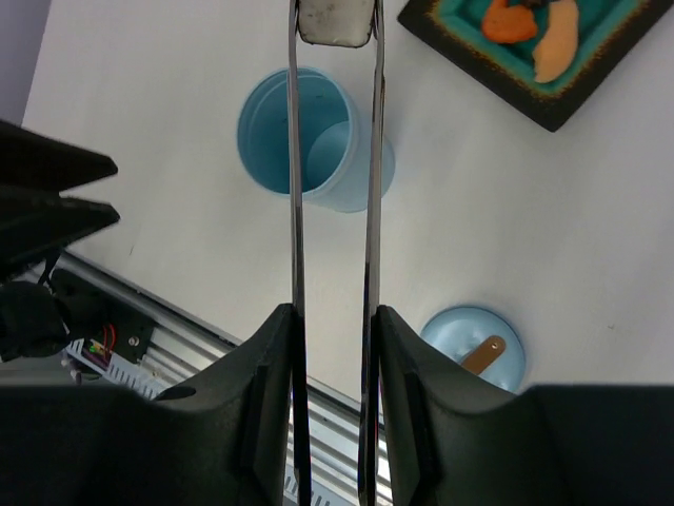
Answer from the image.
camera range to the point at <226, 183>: 52.9cm
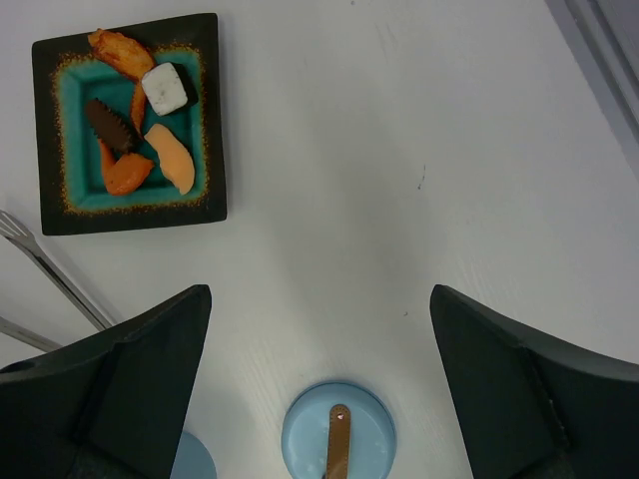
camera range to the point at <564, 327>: 35.4cm
